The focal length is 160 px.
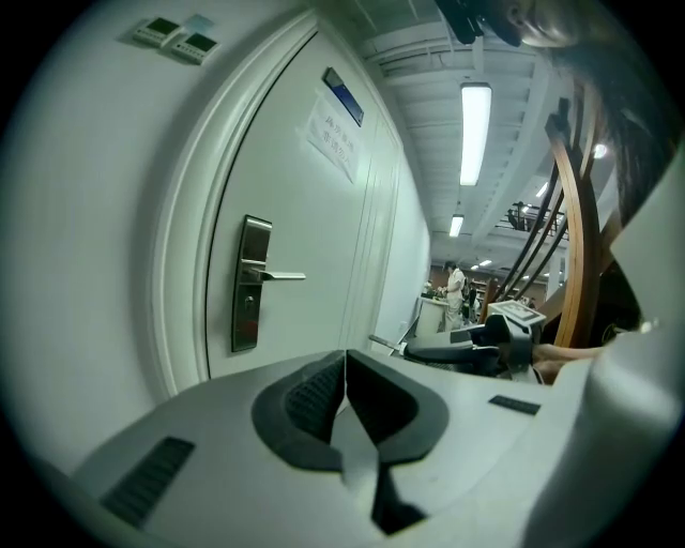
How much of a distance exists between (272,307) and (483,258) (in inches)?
197.57

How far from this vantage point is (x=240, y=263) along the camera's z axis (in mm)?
318

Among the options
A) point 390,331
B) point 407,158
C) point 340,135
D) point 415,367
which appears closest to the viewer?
point 415,367

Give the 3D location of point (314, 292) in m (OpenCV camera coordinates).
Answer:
(-0.101, 0.069, 0.550)

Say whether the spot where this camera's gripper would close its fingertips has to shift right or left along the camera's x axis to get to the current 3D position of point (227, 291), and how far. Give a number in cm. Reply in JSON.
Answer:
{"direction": "left", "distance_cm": 26.2}

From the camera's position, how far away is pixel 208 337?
27.8cm

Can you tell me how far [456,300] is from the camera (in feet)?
9.77

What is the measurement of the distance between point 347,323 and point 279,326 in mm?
406

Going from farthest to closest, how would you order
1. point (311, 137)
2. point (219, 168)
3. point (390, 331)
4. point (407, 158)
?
point (390, 331) > point (407, 158) > point (311, 137) > point (219, 168)

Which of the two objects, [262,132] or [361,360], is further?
[262,132]

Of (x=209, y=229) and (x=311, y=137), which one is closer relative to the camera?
(x=209, y=229)

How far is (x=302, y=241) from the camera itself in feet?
1.54

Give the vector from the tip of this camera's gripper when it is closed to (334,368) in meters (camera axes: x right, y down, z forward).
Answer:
(-0.013, 0.005, -0.020)

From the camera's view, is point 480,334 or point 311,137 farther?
point 311,137

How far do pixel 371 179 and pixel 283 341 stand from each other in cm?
82.8

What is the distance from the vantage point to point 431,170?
5.941 feet

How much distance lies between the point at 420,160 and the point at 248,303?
2.33 m

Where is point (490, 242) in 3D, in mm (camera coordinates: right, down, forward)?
(3791, -781, 3272)

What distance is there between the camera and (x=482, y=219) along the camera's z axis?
2.68m

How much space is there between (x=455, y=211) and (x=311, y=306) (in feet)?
11.47

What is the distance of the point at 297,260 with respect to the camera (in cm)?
46.4

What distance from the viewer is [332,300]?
647 mm

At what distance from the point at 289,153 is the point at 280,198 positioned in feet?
0.43

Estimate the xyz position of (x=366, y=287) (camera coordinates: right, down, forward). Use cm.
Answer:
(13.1, 8.3, 90.2)

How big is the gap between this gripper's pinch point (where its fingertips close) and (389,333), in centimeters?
173.3

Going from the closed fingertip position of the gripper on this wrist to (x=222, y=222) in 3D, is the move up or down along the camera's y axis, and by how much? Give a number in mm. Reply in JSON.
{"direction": "up", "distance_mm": 157}

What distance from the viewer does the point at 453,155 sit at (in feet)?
4.64
